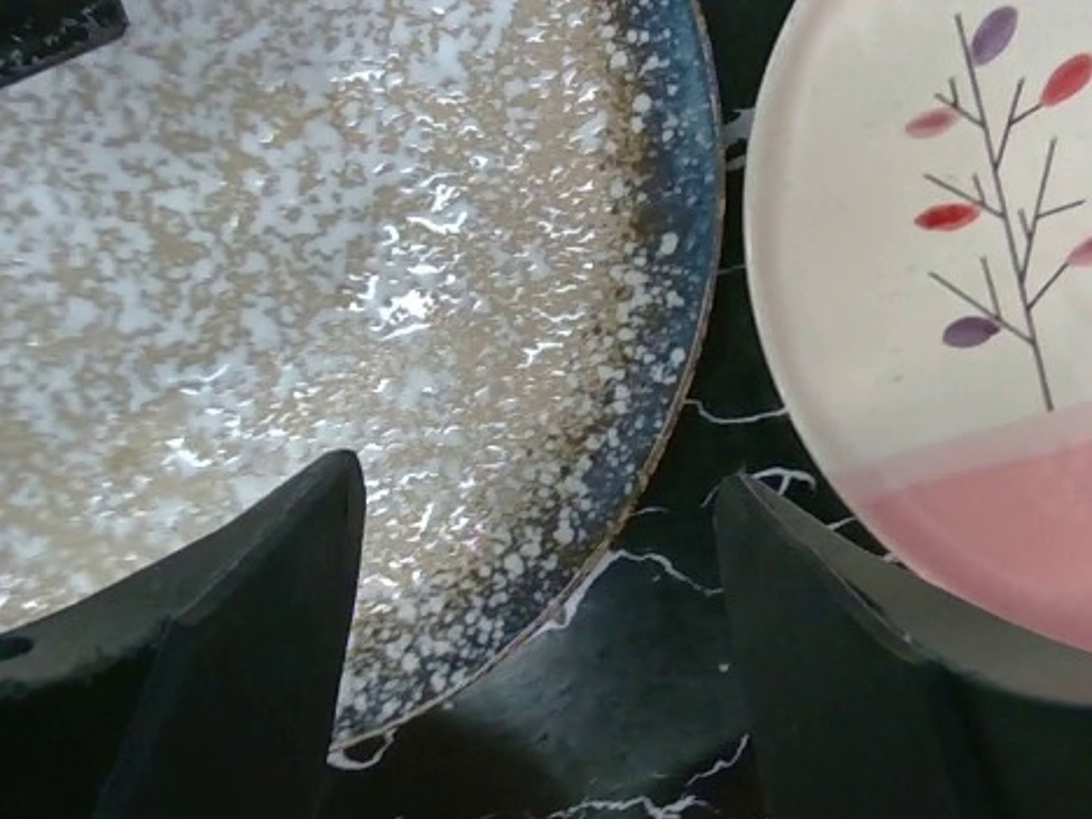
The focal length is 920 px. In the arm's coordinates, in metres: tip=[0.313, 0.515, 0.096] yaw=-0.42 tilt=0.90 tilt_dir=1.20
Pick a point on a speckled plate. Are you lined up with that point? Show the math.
Speckled plate: pixel (379, 194)
Spot straight below the gripper: (552, 463)
Gap right in the image: about -0.041 m
Gap up in the image: about 0.065 m
Image right, in the arm's axes = (cos(yaw), sin(yaw)) = (cos(-0.42), sin(-0.42)) = (0.913, -0.408)
Image up, in the arm's axes = (-sin(yaw), cos(yaw)) = (0.408, 0.913)
Move = gap right * image right + gap up * image up = -0.041 * (0.913, -0.408) + 0.065 * (0.408, 0.913) = (-0.011, 0.076) m
New position = tip + move = (0.313, 0.515) + (-0.011, 0.076) = (0.302, 0.591) m
Distance to move = sqrt((-0.011)^2 + 0.076^2) = 0.077 m
Lined up (within 0.02 m)? 0.077 >= 0.02, so no
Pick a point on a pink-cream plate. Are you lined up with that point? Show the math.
Pink-cream plate: pixel (1011, 199)
Spot straight below the gripper: (552, 463)
Gap right in the image: about 0.107 m
Gap up in the image: about 0.060 m
Image right, in the arm's axes = (cos(yaw), sin(yaw)) = (cos(-0.42), sin(-0.42)) = (0.913, -0.408)
Image up, in the arm's axes = (-sin(yaw), cos(yaw)) = (0.408, 0.913)
Move = gap right * image right + gap up * image up = 0.107 * (0.913, -0.408) + 0.060 * (0.408, 0.913) = (0.122, 0.011) m
New position = tip + move = (0.313, 0.515) + (0.122, 0.011) = (0.435, 0.526) m
Distance to move = sqrt(0.122^2 + 0.011^2) = 0.122 m
Lined up (within 0.02 m)? 0.122 >= 0.02, so no
